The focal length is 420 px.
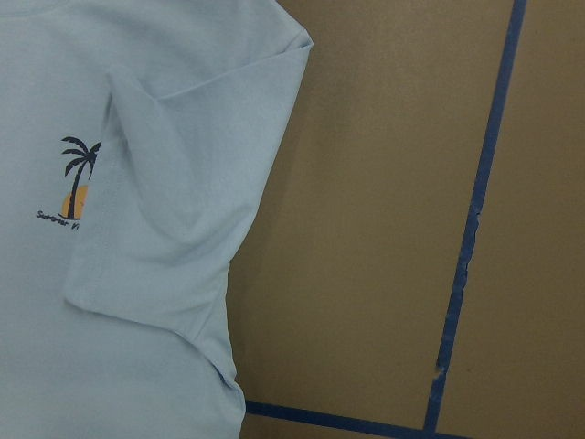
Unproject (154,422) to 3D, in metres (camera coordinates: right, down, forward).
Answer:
(-0.101, 0.147, 0.305)

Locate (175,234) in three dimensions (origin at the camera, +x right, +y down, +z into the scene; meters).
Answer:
(-0.085, 0.012, 0.305)

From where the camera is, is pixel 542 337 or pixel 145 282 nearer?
pixel 145 282

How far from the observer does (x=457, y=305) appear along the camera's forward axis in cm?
32.2

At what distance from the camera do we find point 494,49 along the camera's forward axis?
0.322 metres

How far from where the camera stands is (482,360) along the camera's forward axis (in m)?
0.324

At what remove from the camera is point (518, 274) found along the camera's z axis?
1.066ft

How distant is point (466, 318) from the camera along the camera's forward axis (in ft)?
1.060

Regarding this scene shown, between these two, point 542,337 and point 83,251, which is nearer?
point 83,251

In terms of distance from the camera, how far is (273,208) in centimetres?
31.7

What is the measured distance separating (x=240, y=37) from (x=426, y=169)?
0.170m

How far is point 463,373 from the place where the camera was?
1.062 ft

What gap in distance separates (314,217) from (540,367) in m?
0.211

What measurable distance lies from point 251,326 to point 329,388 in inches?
2.95

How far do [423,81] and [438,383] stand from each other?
0.754ft

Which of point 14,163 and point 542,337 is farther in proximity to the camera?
point 542,337

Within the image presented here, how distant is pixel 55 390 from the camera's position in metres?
0.305

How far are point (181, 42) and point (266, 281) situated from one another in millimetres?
187

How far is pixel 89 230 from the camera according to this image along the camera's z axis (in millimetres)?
306

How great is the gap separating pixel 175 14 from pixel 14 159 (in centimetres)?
15.8

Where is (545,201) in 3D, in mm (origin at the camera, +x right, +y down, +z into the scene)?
(194, -13, 325)
